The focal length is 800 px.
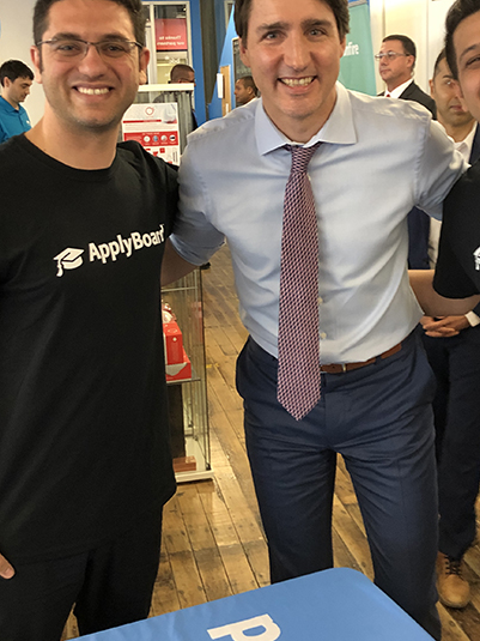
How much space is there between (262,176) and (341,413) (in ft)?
1.87

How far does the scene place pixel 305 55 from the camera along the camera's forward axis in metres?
1.70

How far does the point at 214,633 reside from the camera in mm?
1341

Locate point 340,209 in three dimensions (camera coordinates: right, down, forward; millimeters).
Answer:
(227, -252, 1799)

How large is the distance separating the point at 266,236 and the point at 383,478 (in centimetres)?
62

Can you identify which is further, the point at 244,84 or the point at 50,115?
the point at 244,84

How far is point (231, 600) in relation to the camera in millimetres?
1446

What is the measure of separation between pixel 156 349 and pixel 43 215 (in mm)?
394

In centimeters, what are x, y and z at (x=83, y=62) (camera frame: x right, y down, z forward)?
(-31, -51, 156)

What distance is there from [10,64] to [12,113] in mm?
495

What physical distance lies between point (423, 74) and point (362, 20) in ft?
3.10

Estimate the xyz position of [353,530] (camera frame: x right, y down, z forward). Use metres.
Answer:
(0.47, 0.87, 3.36)

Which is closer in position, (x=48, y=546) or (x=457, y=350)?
(x=48, y=546)

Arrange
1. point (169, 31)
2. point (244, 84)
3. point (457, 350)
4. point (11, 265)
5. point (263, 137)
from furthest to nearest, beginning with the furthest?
point (169, 31), point (244, 84), point (457, 350), point (263, 137), point (11, 265)

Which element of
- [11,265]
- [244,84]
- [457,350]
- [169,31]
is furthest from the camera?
[169,31]

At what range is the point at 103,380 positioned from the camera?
158cm

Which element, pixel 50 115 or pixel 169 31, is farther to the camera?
pixel 169 31

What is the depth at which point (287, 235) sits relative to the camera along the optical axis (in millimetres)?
1769

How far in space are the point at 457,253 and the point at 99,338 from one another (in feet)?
2.53

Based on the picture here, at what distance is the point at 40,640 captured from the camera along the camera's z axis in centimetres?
166

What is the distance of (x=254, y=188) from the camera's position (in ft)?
6.03

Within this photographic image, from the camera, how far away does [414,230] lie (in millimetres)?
2882

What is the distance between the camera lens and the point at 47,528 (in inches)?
62.4
